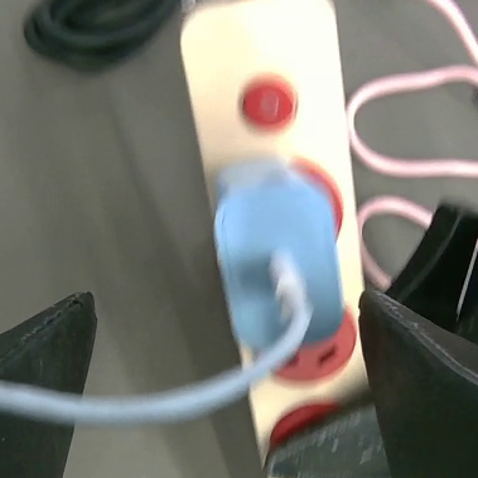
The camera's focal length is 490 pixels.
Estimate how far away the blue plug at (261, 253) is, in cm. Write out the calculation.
True span ≈ 2.8 cm
Opposite edges: (218, 259), (335, 244)
Span in the image = √((335 − 218)² + (259 − 244)²) = 118 px
Depth = focal length × true span ÷ span in the image = 490 × 2.8 ÷ 118 = 11.6 cm
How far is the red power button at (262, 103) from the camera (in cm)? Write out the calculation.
True span ≈ 1.6 cm
Opposite edges: (241, 103), (295, 103)
Span in the image = 295 − 241 = 54 px
Depth = focal length × true span ÷ span in the image = 490 × 1.6 ÷ 54 = 14.5 cm
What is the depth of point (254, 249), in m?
0.115
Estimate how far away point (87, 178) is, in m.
0.240
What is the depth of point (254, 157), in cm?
14.8
